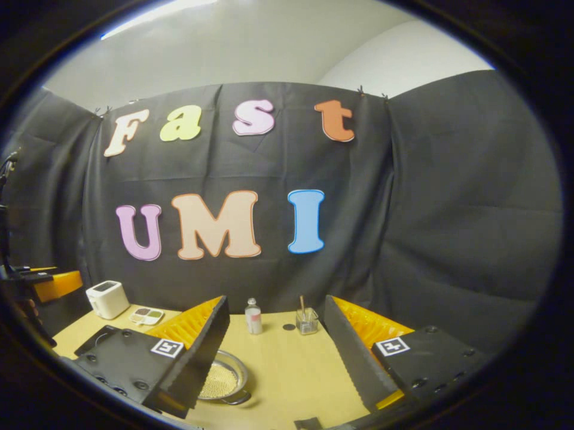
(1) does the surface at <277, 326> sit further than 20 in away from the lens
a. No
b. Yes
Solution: b.
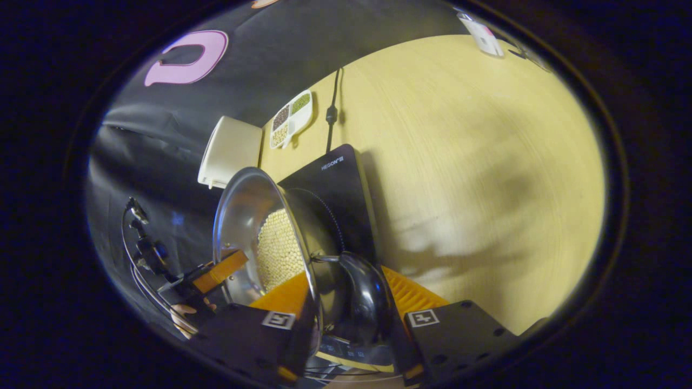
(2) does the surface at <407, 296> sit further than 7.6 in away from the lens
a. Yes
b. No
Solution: b.
